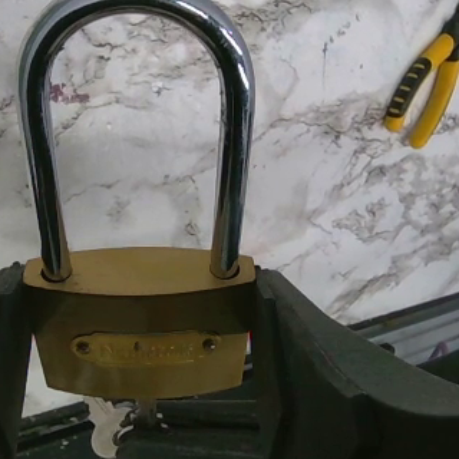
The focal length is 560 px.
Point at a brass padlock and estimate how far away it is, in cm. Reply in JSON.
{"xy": [136, 322], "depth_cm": 13.8}
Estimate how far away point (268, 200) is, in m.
0.405
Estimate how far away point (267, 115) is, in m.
0.372
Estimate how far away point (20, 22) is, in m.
0.260
